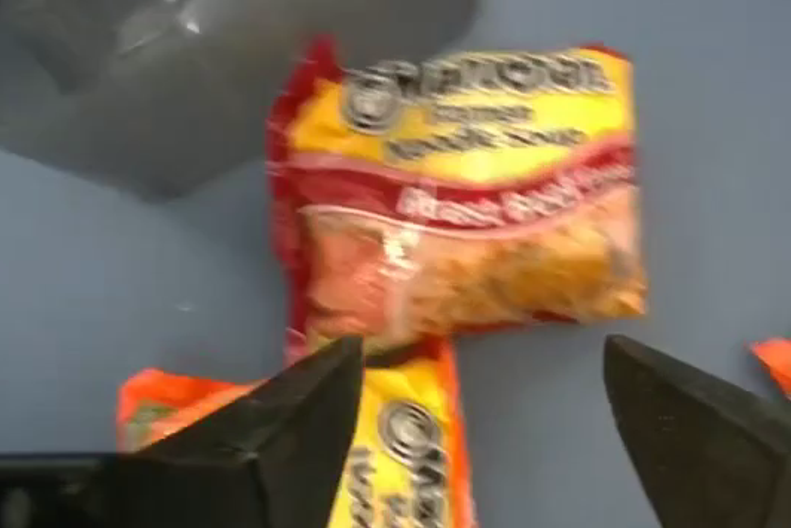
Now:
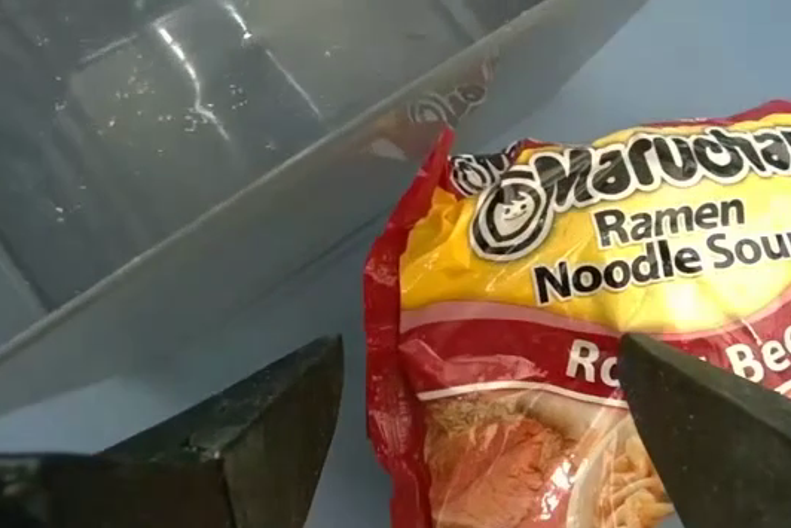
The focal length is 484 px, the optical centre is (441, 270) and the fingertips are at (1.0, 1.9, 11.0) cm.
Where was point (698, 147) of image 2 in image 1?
[512, 69]
